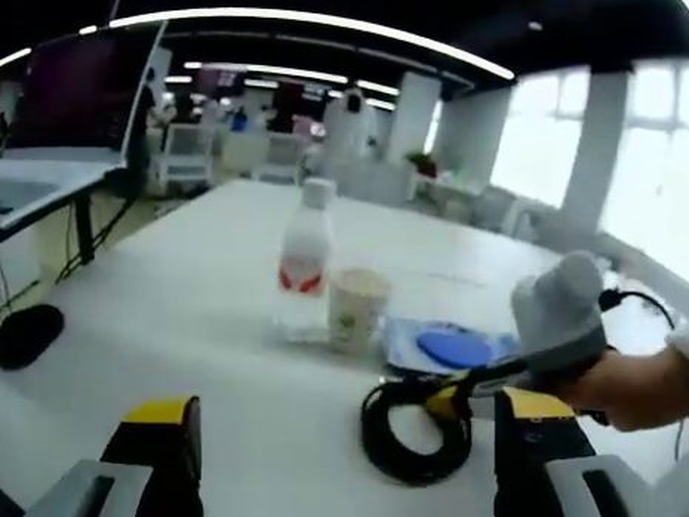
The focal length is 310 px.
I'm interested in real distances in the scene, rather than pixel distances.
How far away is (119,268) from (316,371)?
0.334 meters

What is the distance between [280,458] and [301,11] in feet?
15.278

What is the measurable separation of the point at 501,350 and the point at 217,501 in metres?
0.392

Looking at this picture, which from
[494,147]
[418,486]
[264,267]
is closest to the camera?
[418,486]

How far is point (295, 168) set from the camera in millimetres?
2642

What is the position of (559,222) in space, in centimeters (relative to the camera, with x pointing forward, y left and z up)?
(278.1, -229.5, 38.9)

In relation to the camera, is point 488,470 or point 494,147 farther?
point 494,147

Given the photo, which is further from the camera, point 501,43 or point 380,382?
point 501,43

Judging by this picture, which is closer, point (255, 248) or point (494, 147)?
point (255, 248)

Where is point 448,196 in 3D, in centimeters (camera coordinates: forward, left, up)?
(357.2, -124.0, 74.5)

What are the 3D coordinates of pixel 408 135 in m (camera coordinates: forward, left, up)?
(5.481, -1.193, 2.294)

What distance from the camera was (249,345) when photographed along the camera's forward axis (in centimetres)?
32.1

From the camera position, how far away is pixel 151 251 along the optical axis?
0.463 metres

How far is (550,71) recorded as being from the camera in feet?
9.797

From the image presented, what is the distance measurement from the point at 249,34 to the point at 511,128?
4.478 metres

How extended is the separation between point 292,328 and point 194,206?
0.539 m

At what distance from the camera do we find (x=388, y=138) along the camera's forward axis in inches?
220.02

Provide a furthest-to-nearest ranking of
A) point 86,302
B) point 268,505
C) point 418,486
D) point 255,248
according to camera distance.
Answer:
point 255,248 → point 86,302 → point 418,486 → point 268,505

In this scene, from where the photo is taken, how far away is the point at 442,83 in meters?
5.261

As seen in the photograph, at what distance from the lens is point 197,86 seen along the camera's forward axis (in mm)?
2977

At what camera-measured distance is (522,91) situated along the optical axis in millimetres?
3635

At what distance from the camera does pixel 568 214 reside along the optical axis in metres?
2.667

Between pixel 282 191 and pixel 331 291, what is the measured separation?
81.4cm
